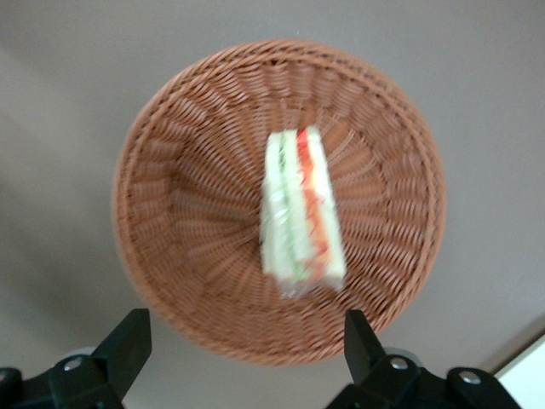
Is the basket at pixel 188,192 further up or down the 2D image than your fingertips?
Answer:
up
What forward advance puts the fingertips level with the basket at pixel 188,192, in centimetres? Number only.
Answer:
17.4
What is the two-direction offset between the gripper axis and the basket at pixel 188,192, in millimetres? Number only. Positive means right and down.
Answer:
(-72, -41)
